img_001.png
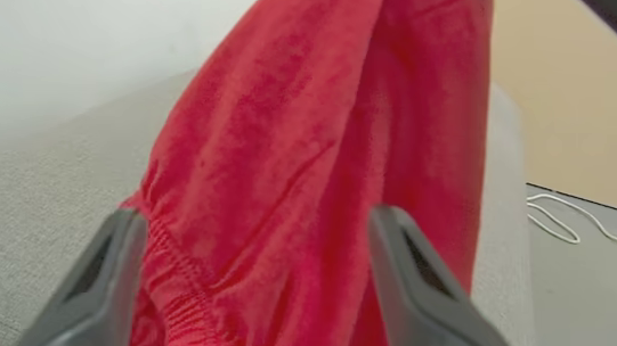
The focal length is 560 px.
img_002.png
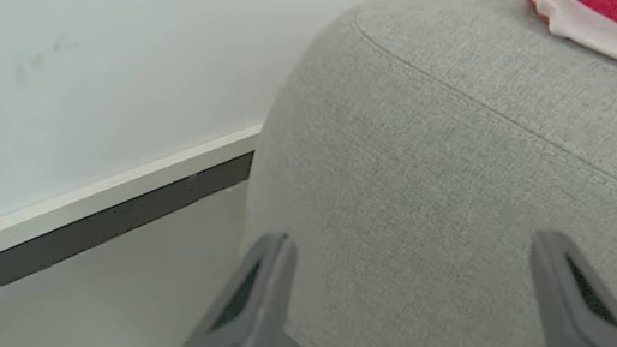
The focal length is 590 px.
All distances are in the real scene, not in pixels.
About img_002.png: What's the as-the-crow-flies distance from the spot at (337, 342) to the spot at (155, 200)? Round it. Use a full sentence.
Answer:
The distance separating the spot at (337, 342) and the spot at (155, 200) is roughly 13 inches.
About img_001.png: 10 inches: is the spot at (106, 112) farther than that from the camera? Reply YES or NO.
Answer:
YES
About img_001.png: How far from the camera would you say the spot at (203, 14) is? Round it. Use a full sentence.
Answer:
The camera is separated from the spot at (203, 14) by 52 inches.
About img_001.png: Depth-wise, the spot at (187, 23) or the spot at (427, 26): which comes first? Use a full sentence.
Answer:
Measured from the camera, the closer of the spot at (187, 23) and the spot at (427, 26) is the spot at (427, 26).
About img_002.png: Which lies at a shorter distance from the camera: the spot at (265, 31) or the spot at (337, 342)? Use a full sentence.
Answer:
Between the spot at (265, 31) and the spot at (337, 342), the one more in the foreground is the spot at (337, 342).
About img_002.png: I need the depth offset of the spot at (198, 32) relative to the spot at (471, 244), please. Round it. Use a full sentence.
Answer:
From the viewpoint, the spot at (198, 32) is farther than the spot at (471, 244) by approximately 11 inches.
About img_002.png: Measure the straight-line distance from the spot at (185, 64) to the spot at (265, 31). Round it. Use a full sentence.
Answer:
The direct distance between the spot at (185, 64) and the spot at (265, 31) works out to 4 inches.
